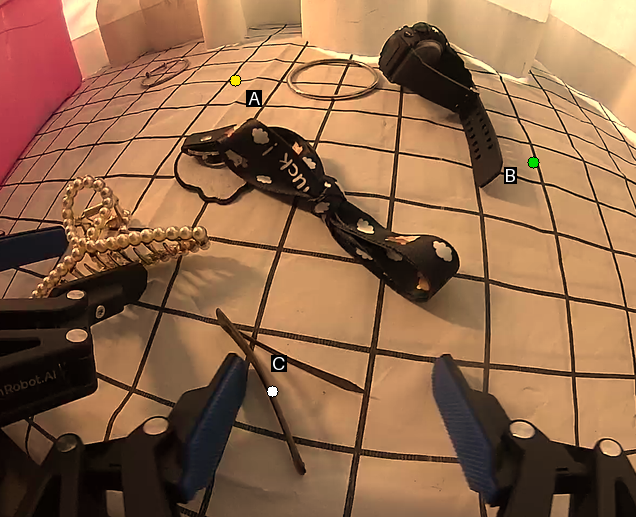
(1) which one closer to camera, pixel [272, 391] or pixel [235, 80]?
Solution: pixel [272, 391]
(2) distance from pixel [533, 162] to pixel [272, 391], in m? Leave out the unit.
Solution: 0.203
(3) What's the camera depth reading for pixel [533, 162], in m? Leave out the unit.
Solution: 0.175
